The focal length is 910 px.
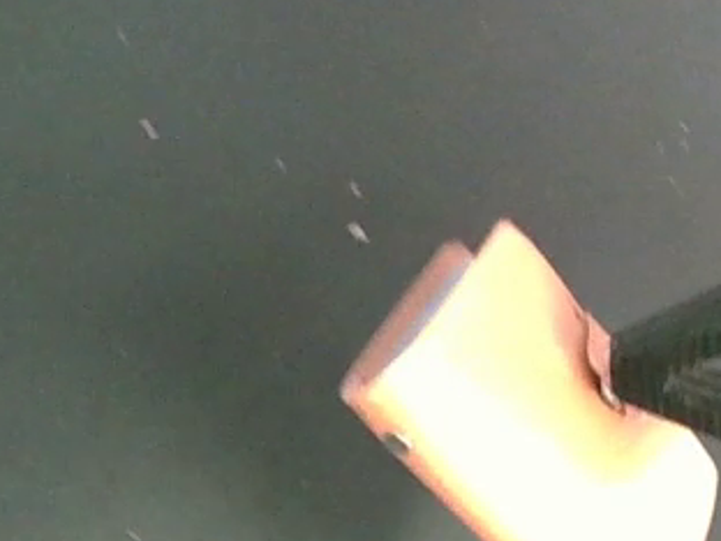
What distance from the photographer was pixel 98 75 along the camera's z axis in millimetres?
297

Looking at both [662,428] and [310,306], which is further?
[310,306]

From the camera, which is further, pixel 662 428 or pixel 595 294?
pixel 595 294

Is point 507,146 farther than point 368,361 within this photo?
Yes

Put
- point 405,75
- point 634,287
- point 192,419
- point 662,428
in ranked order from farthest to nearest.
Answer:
1. point 634,287
2. point 405,75
3. point 192,419
4. point 662,428

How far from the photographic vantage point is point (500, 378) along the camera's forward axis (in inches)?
8.76

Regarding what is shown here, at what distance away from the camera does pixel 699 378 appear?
22.2 cm

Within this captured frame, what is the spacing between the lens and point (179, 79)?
315mm

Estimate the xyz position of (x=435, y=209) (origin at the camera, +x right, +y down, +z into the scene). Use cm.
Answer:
(3.1, -2.4, 36.8)

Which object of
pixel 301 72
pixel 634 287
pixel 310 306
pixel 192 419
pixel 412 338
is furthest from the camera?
pixel 634 287

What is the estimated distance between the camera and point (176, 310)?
28.0 centimetres

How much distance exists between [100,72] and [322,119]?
0.270 feet

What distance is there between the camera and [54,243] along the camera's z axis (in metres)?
0.266

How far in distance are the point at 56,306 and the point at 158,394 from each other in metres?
0.036

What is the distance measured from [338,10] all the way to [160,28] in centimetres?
8.5

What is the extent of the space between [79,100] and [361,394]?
0.447ft

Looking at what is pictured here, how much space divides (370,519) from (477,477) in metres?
0.086

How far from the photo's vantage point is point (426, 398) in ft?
0.700

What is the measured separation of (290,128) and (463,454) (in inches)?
6.34

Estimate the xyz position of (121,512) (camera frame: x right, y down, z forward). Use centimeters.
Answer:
(-6.3, 6.4, 24.6)

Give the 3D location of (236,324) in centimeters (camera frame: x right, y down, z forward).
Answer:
(-3.7, 1.7, 29.1)

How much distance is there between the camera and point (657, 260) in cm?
45.9

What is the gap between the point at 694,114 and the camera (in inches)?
21.59
